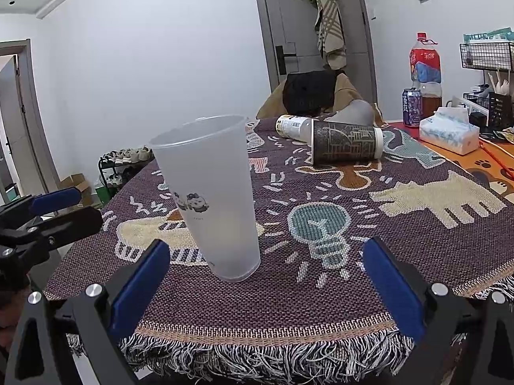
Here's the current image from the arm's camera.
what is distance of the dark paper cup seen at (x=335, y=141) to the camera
42.8 cm
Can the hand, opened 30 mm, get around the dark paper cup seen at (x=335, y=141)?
No
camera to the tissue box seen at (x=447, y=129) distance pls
43.5 cm
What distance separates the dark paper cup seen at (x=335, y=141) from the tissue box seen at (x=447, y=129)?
29.0 cm
